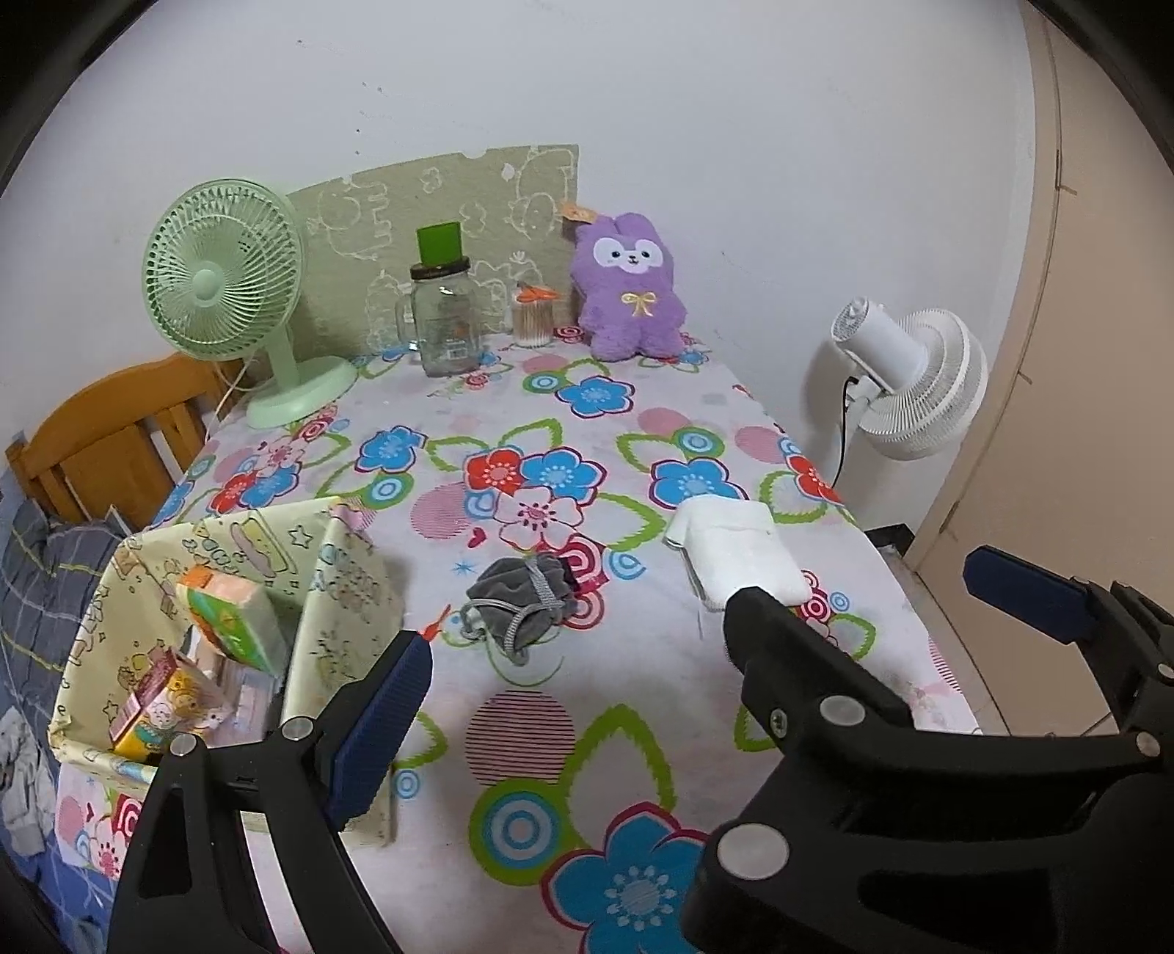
Q1. Compared with the spot now at the image centre, does the green desk fan slip out of the picture later or earlier when the camera turns left?
A1. Later

Q2. Suppose the lens is sharp at the distance of the purple plush rabbit. Is the grey drawstring pouch blurry from being in front of the focus or behind the focus?
A2. In front of the focus

Q3. Plotting raw top-origin pixel (x, y) centers on a standard y-up chart, which point sits nearer the chart's top, the grey drawstring pouch or the purple plush rabbit?
A3. The grey drawstring pouch

Q4. If a horizontal line sweeps up the photo from its bottom edge, which would it touch first, the purple plush rabbit or the grey drawstring pouch?
A4. The grey drawstring pouch

Q5. Which has fewer pixel columns between it and the image's left edge: the grey drawstring pouch or the green desk fan?
A5. The green desk fan

